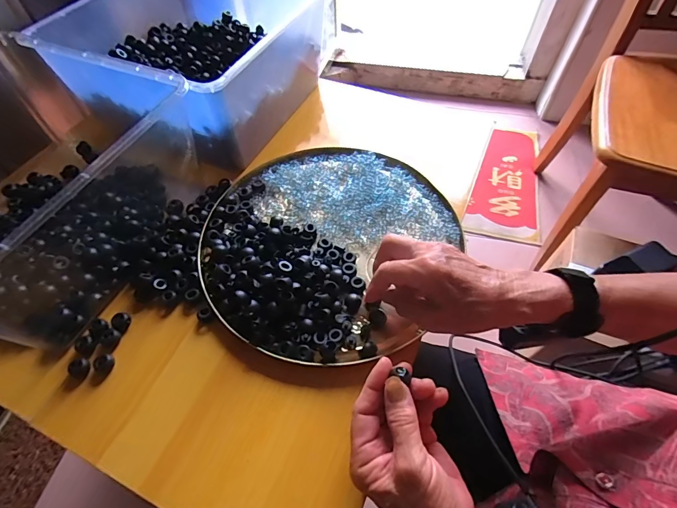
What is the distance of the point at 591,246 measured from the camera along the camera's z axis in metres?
0.688

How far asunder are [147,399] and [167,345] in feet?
0.173

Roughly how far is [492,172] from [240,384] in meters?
1.102

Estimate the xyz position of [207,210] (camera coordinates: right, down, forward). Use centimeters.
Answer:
(-16.1, -5.4, 46.0)

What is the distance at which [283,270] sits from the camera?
1.243ft

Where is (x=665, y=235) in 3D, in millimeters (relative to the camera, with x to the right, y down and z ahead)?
(955, -53, 1094)

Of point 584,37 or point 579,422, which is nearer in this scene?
point 579,422

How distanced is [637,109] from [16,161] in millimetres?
1217

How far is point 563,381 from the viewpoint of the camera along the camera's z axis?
0.433 m

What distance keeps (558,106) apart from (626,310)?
126.8cm

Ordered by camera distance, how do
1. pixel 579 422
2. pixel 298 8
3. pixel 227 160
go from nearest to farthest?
pixel 579 422
pixel 227 160
pixel 298 8

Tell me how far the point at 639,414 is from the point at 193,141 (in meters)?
0.564

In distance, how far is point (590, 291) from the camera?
304mm

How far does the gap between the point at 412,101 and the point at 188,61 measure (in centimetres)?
104.8

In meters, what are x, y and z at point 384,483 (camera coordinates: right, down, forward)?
(0.033, 0.164, 0.268)

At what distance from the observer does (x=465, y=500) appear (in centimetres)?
27.6

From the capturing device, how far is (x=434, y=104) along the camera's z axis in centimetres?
144.5

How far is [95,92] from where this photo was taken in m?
0.485

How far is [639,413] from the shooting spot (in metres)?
0.353

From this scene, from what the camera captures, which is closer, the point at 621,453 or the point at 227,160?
the point at 621,453

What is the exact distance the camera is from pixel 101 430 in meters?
0.334

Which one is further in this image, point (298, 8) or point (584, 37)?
point (584, 37)

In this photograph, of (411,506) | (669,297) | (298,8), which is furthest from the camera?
(298,8)
